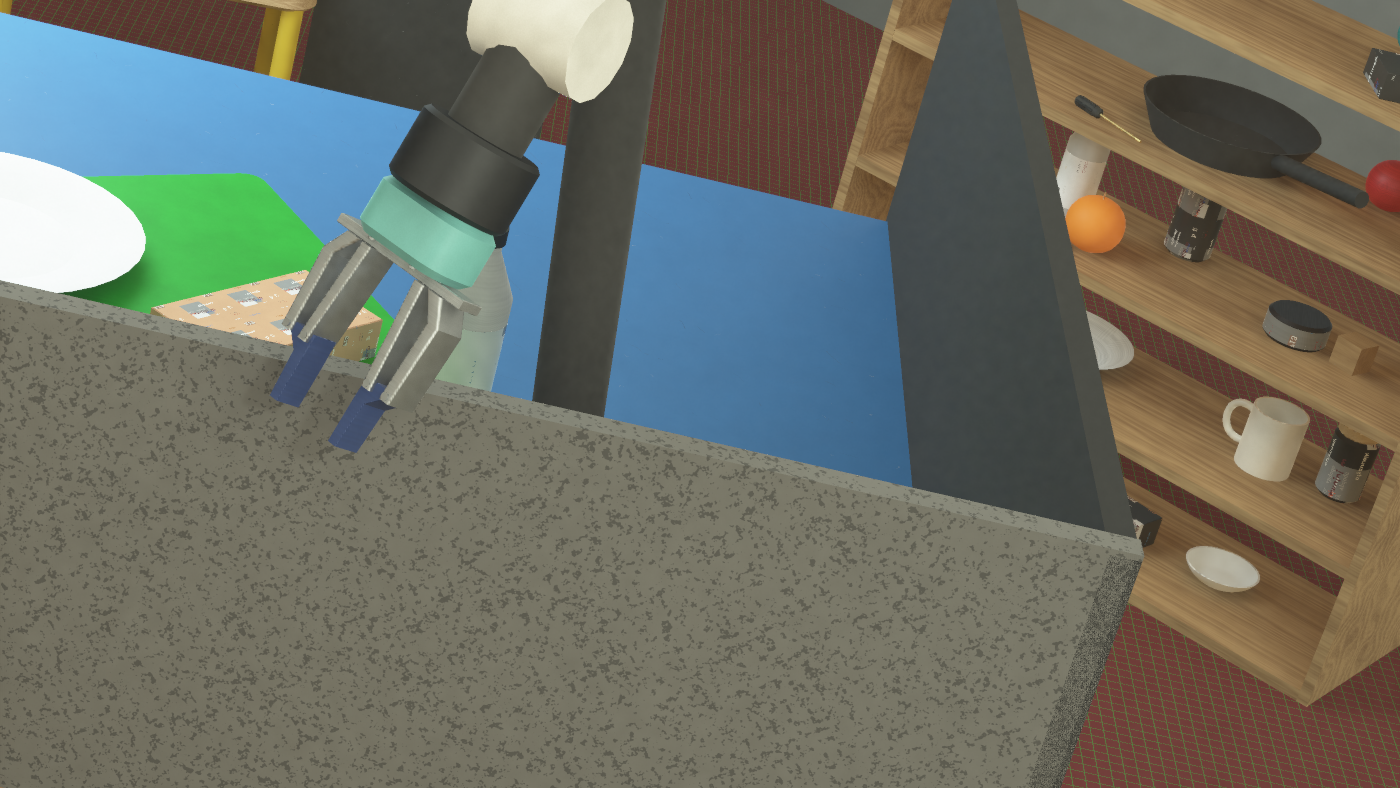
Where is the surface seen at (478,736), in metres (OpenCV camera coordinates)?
(-0.136, 0.211, 1.888)

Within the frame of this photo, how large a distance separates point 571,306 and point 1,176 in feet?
2.950

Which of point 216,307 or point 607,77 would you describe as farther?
point 216,307

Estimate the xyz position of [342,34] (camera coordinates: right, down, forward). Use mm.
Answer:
(-497, -500, 4271)

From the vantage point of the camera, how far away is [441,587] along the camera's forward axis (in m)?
1.841

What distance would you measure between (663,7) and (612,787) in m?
0.484

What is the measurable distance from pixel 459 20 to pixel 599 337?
2.407m

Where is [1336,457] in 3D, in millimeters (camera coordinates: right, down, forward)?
(827, 83, 3991)

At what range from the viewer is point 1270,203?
385.2cm

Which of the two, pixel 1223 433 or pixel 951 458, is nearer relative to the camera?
pixel 951 458

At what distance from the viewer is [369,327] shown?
2.499 meters

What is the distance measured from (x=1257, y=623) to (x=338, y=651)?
240.9 centimetres

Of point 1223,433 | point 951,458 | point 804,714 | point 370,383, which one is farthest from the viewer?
point 1223,433

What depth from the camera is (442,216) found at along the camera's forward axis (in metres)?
1.665

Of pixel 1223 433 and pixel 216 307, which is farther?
pixel 1223 433

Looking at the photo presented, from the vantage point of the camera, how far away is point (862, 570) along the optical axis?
183.1cm

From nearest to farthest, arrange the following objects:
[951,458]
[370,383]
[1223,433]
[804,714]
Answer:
[370,383] < [804,714] < [951,458] < [1223,433]

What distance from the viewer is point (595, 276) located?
74.26 inches

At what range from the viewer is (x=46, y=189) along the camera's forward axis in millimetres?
2623

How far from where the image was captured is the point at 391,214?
168.0 cm

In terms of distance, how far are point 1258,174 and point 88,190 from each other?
1788 millimetres

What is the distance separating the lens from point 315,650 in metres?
1.862

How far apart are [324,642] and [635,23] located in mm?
419
